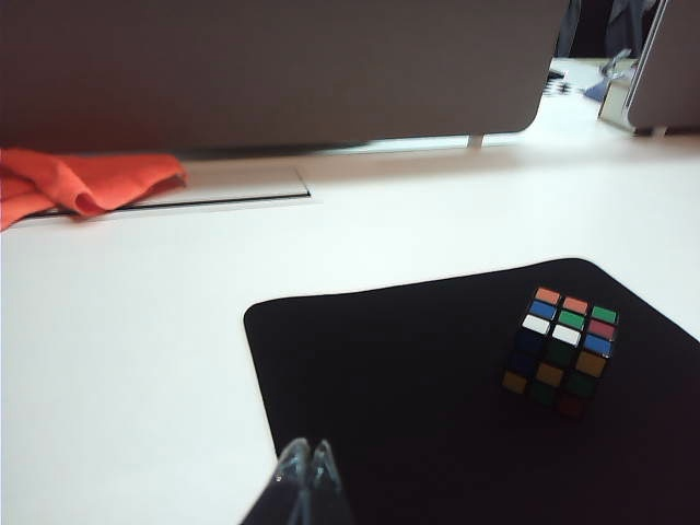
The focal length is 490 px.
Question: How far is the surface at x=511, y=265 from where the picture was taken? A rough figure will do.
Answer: 51 centimetres.

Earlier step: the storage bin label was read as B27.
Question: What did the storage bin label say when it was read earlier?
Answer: B27

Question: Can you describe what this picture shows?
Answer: A gripper's tip reaches over a white table where a colourful puzzle cube rests on a black mat, with a crumpled cloth and grey panels behind.

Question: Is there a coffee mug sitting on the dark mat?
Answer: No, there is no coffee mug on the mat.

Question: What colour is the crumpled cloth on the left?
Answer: Bright orange-red

